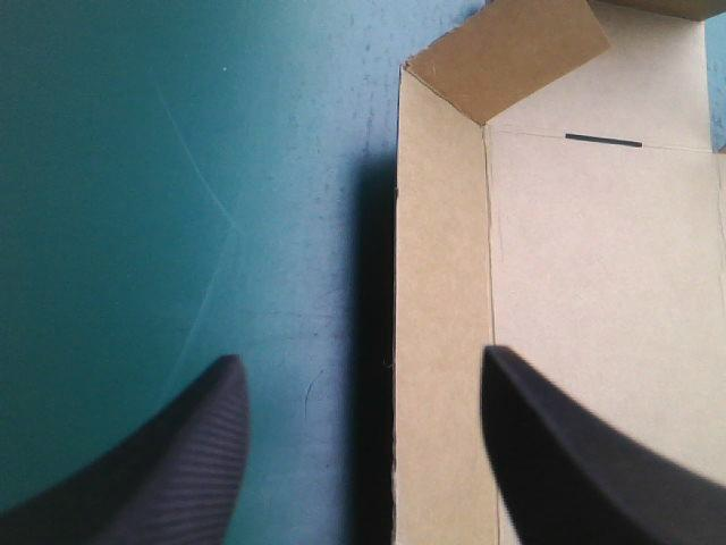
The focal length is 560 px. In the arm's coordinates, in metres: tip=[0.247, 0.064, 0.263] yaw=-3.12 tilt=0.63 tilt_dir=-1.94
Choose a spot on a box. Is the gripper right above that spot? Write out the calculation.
Box: pixel (560, 237)
Going straight down, the gripper lands at: (267, 377)
Gap right in the picture ≈ 0.189 m
Gap up in the picture ≈ 0.084 m
Picture right, in the arm's axes = (cos(yaw), sin(yaw)) = (cos(-3.12), sin(-3.12)) = (-1.000, -0.022)
Picture up, in the arm's axes = (-sin(yaw), cos(yaw)) = (0.022, -1.000)
Move = gap right * picture right + gap up * picture up = 0.189 * (-1.000, -0.022) + 0.084 * (0.022, -1.000) = (-0.187, -0.088) m
Goal = tip + move = (0.247, 0.064) + (-0.187, -0.088) = (0.060, -0.024) m
Length of the move = sqrt((-0.187)^2 + (-0.088)^2) = 0.207 m
Lined up (within 0.02 m)? 0.207 >= 0.02, so no
